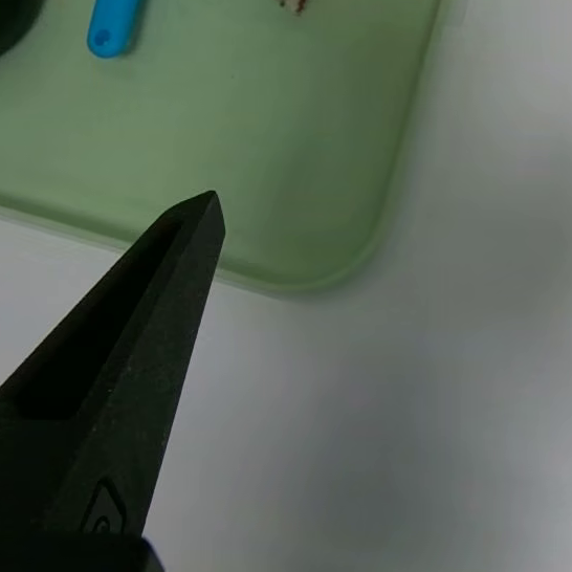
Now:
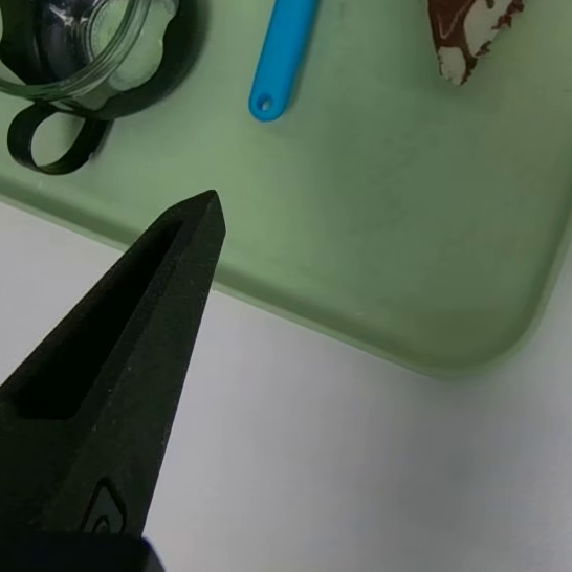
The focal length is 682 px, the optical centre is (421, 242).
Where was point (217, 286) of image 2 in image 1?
[64, 229]
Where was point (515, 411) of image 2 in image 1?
[370, 322]
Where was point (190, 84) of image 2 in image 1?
[32, 35]
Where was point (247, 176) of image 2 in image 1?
[90, 113]
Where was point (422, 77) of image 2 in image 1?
[261, 9]
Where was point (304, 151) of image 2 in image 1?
[149, 90]
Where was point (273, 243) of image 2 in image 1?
[122, 183]
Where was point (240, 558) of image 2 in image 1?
hidden
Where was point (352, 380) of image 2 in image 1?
[207, 311]
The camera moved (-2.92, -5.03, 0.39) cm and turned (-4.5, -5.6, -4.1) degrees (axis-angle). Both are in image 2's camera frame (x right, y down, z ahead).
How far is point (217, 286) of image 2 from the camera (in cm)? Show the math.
Same point in image 1: (64, 229)
Lens distortion: small
With the camera's turn undone = (64, 229) rotated by (4.5, 5.6, 4.1) degrees = (147, 155)
Parallax in y = 155 − 286 = -131 px
Pixels from centre = 155 − 242 = -87 px
Depth = (focal length × move down − pixels from centre × move ahead) ÷ parallax = (682 × (-5.03) − (-87) × 0.39) ÷ (-131) = (-3430.46 − (-33.93)) ÷ (-131) = -3396.53 ÷ (-131) = 25.9 cm
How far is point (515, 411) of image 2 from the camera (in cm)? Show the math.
Same point in image 1: (370, 322)
Lens distortion: small
With the camera's turn undone = (370, 322) rotated by (4.5, 5.6, 4.1) degrees = (433, 267)
Parallax in y = 267 − 411 = -144 px
Pixels from centre = 267 − 242 = 25 px
Depth = (focal length × move down − pixels from centre × move ahead) ÷ parallax = (682 × (-5.03) − 25 × 0.39) ÷ (-144) = (-3430.46 − 9.75) ÷ (-144) = -3440.21 ÷ (-144) = 23.9 cm
